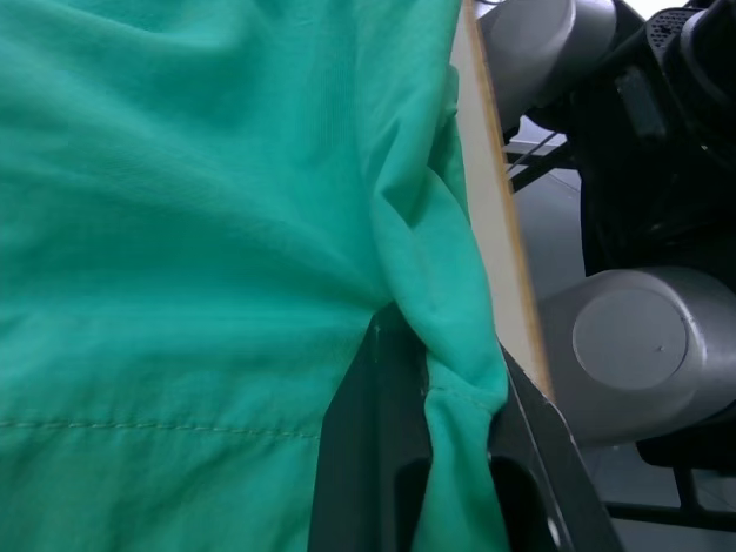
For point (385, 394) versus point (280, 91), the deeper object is point (280, 91).
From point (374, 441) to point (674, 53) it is 29 cm.
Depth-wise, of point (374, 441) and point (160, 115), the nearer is point (374, 441).
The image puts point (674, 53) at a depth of 25 cm.
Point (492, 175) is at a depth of 12 cm.
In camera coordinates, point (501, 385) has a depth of 7 cm.
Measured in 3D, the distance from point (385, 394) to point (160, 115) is 8 cm.
